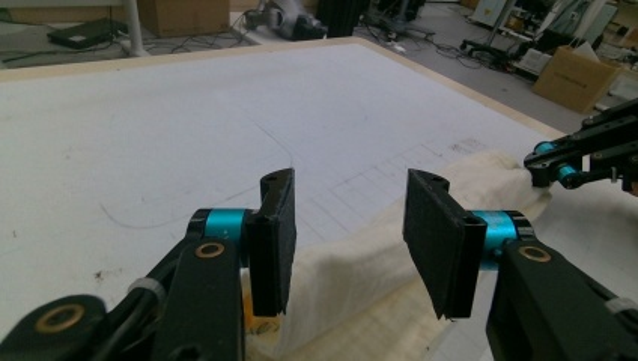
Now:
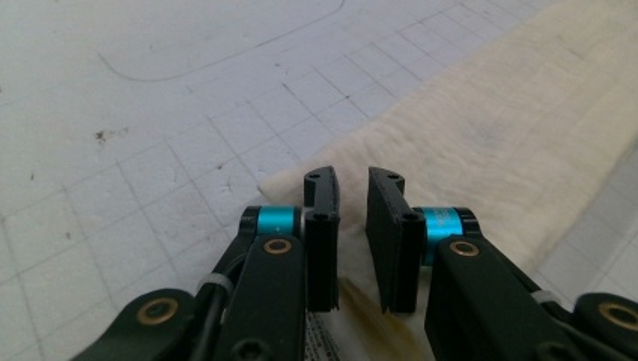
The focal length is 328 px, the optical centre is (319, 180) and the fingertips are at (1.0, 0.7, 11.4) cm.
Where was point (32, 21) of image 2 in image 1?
[46, 175]
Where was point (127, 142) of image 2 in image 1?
[121, 280]
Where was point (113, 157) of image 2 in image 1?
[109, 294]
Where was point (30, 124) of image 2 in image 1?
[39, 265]
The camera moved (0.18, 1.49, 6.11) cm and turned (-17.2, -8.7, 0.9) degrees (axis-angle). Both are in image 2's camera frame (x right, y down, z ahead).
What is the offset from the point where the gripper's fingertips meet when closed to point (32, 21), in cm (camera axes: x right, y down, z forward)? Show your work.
Same point in image 1: (46, 175)
Lens distortion: small
Corrected for the turn = (46, 175) rotated by (17.2, 8.7, -0.9) degrees = (111, 83)
Disparity in x = 111 − 32 = 79 px
Pixels from centre = 111 − 319 = -208 px
Depth = (focal length × move right − pixels from centre × move ahead) / disparity = (328 × 0.18 − (-208) × 6.11) / 79 = (59.04 − (-1270.88)) / 79 = 1329.92 / 79 = 16.8 cm
Right of the camera = (x − centre x) × depth / focal length = (32 − 319) × 16.8 / 328 = -14.7 cm
Down from the camera = (y − centre y) × depth / focal length = (21 − 180) × 16.8 / 328 = -8.1 cm
Offset = (right, down, depth) − fingertips = (-14.7, -8.1, 16.8) − (1.0, 0.7, 11.4) = (-15.7, -8.8, 5.4) cm
Would the fingertips close on that exact spot? no
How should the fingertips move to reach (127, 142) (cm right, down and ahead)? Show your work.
Same point in image 1: (121, 280)
Lens distortion: small
Corrected for the turn = (121, 280) rotated by (17.2, 8.7, -0.9) degrees = (191, 177)
Disparity in x = 191 − 127 = 64 px
Pixels from centre = 191 − 319 = -128 px
Depth = (focal length × move right − pixels from centre × move ahead) / disparity = (328 × 0.18 − (-128) × 6.11) / 64 = (59.04 − (-782.08)) / 64 = 841.12 / 64 = 13.1 cm
Right of the camera = (x − centre x) × depth / focal length = (127 − 319) × 13.1 / 328 = -7.7 cm
Down from the camera = (y − centre y) × depth / focal length = (142 − 180) × 13.1 / 328 = -1.5 cm
Offset = (right, down, depth) − fingertips = (-7.7, -1.5, 13.1) − (1.0, 0.7, 11.4) = (-8.7, -2.2, 1.7) cm
Would the fingertips close on that exact spot? no
